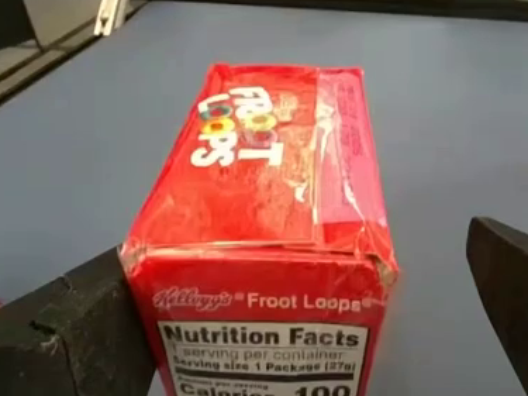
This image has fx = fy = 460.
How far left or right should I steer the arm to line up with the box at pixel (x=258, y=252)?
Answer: Left by 16 mm
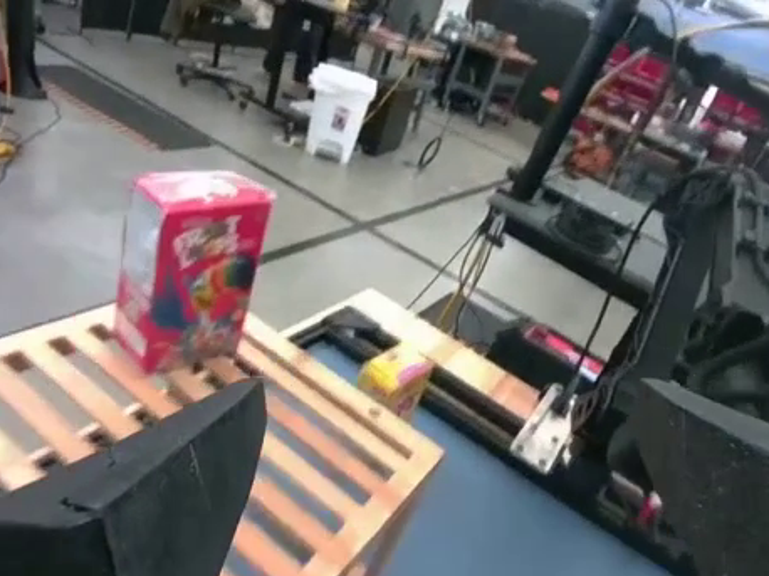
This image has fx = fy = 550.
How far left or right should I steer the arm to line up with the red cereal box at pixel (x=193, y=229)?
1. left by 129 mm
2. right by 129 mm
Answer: 1
